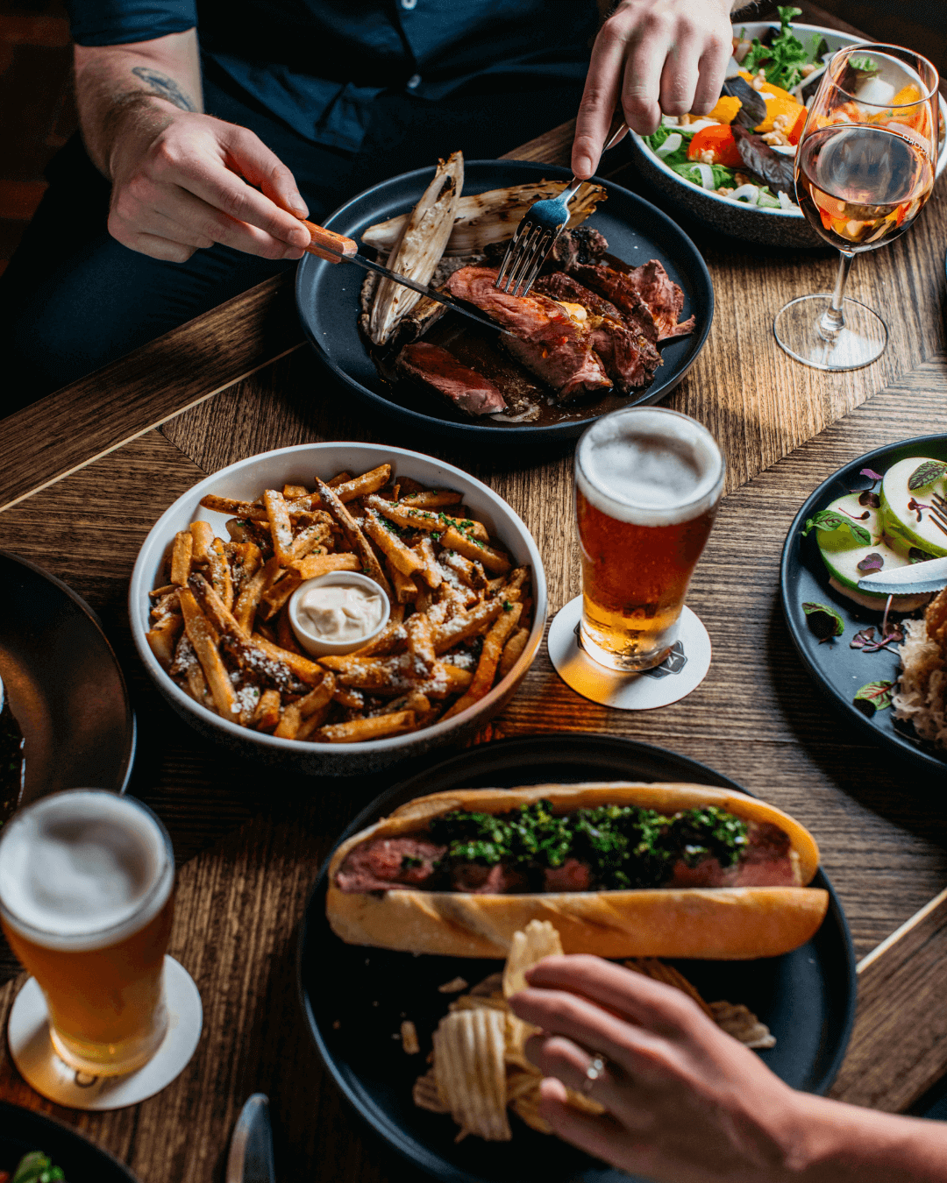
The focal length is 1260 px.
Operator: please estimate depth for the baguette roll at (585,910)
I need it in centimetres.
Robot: 57.7
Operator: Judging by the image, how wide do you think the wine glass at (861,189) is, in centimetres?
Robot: 8.3
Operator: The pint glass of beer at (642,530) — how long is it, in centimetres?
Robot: 13.5
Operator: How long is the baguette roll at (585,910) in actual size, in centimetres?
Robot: 22.9
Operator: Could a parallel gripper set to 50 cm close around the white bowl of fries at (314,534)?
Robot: yes
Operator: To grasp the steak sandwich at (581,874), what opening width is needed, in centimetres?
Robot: 7.6
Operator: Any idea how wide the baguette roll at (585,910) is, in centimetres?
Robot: 7.7
